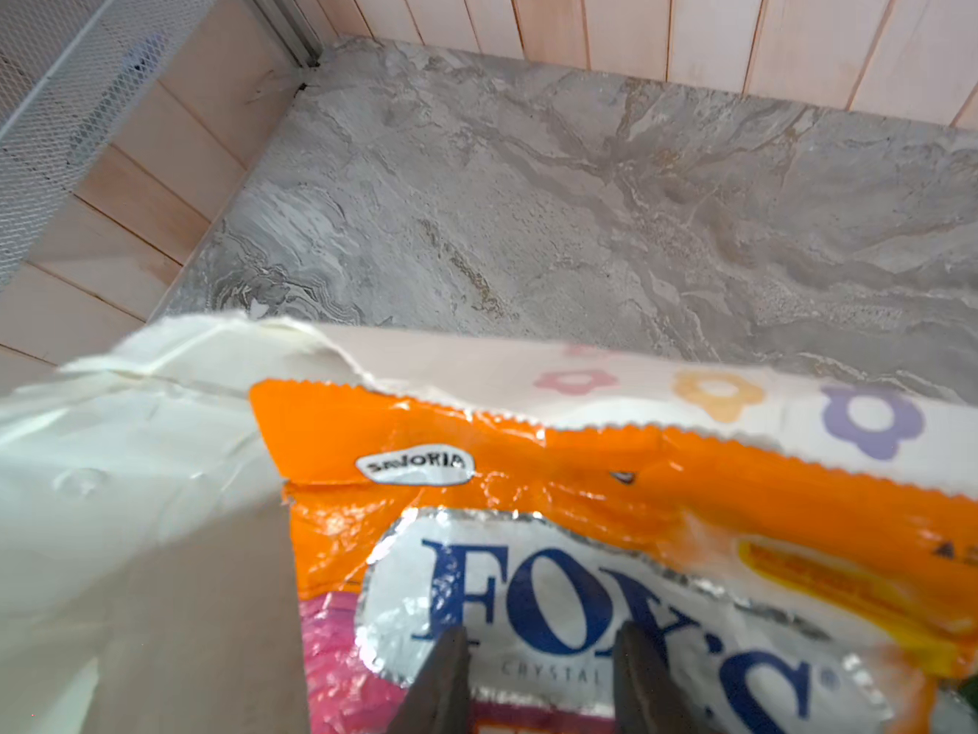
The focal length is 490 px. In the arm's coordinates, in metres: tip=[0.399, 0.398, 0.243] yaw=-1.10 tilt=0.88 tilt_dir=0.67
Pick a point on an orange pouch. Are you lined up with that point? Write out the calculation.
Orange pouch: pixel (458, 542)
Where the gripper would land, going straight down: (548, 654)
Error right in the image ≈ -0.015 m
Error up in the image ≈ 0.019 m
Image right, in the arm's axes = (cos(yaw), sin(yaw)) = (cos(-1.10), sin(-1.10)) = (0.454, -0.891)
Image up, in the arm's axes = (-sin(yaw), cos(yaw)) = (0.891, 0.454)
Move = error right · image right + error up · image up = -0.015 · (0.454, -0.891) + 0.019 · (0.891, 0.454) = (0.010, 0.022) m
Goal = tip + move = (0.399, 0.398) + (0.010, 0.022) = (0.409, 0.420) m
Length of the move = √(0.010² + 0.022²) = 0.024 m
Lined up (within 0.02 m)? 0.024 ≥ 0.02, so no
